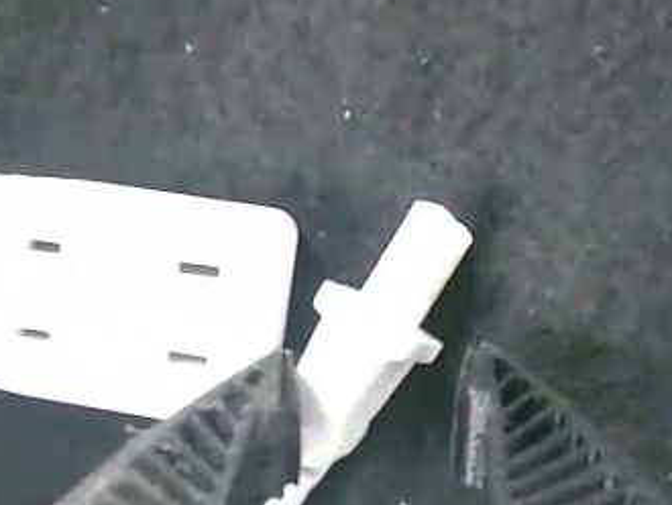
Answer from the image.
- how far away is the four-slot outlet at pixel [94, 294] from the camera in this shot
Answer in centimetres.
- Roughly 12.8 centimetres from the viewpoint.
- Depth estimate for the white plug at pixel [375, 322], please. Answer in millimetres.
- The camera is 121 millimetres from the white plug at pixel [375, 322].
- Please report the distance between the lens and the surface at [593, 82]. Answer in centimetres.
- 13.2 centimetres, roughly.
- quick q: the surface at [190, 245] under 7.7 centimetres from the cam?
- No.
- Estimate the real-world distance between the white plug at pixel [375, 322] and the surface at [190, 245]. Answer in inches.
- That's roughly 1.1 inches.
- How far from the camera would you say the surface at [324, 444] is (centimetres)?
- About 12.5 centimetres from the camera.
